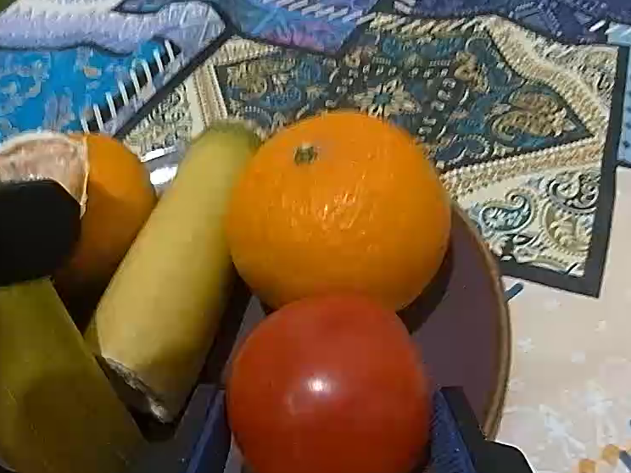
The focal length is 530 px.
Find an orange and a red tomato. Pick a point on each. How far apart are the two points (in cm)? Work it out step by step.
Orange: at (338, 208), depth ≈ 13.4 cm
Red tomato: at (329, 392), depth ≈ 10.4 cm
Offset in the image plane ≈ 4.1 cm
Depth offset = 13.4 - 10.4 = 3.0 cm
Distance = √(offset in the image plane² + depth offset²) = √(4.1² + 3.0²) = 5.1 cm
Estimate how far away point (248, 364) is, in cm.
11.2
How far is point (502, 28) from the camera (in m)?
0.269
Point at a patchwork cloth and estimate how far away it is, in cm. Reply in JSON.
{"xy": [611, 78], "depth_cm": 23.5}
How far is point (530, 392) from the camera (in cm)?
14.5
